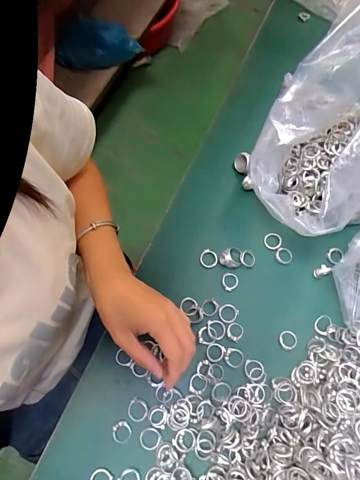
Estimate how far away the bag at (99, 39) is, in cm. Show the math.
Opposite edges: (55, 43), (143, 50)
True size ≈ 30.9 cm
Size in pixels = sqrt((143 - 55)^2 + (50 - 43)^2) = 88 px
Focal length ≈ 330 px
Distance = focal length * true size / size in pixels = 330 * 30.9 / 88 = 115.9 cm
